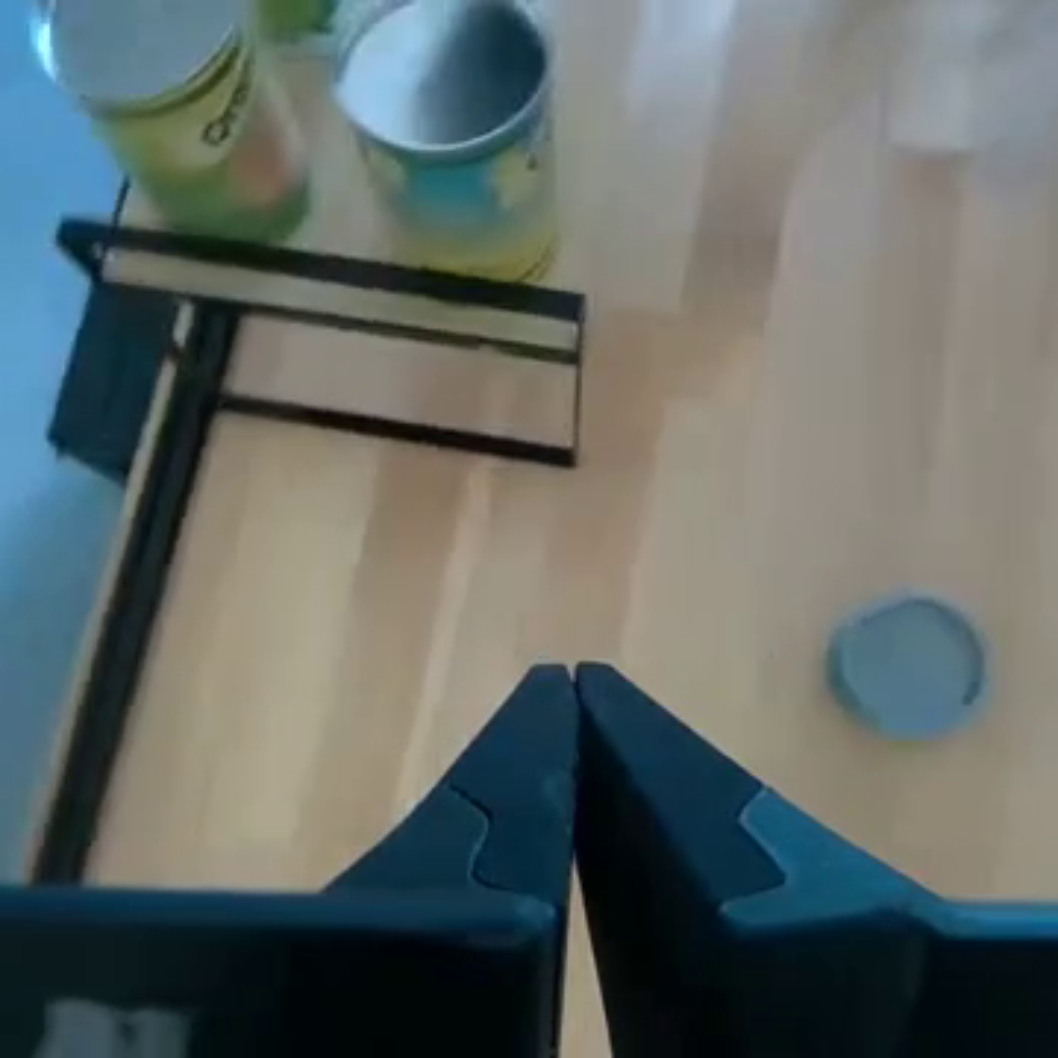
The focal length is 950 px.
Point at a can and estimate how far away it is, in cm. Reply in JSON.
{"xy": [445, 69], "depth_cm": 29.1}
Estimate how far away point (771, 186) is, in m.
0.533
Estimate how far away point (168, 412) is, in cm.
51.4
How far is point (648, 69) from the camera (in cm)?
55.8
